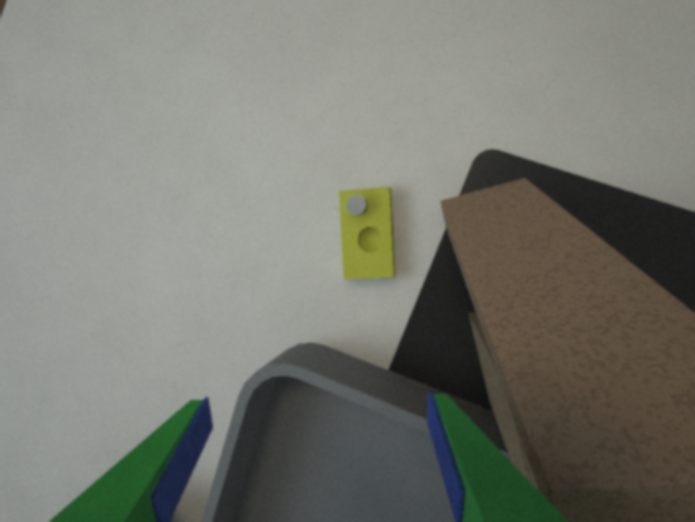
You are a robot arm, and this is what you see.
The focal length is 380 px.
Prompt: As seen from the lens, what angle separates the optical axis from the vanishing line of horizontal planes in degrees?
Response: 77 deg.

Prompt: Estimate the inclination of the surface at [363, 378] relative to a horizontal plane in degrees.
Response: 90 deg.

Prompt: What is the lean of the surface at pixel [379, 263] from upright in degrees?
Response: 90 deg.

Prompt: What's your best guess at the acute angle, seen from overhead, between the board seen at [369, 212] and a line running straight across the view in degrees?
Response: 87 deg.

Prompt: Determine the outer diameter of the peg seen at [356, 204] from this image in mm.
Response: 14 millimeters.

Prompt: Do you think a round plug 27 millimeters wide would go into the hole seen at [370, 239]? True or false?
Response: False.

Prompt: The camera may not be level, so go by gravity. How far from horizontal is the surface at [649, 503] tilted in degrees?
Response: 25 deg.

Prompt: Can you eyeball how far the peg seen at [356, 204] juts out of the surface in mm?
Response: 8 millimeters.

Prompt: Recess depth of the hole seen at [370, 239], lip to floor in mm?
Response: 7 millimeters.

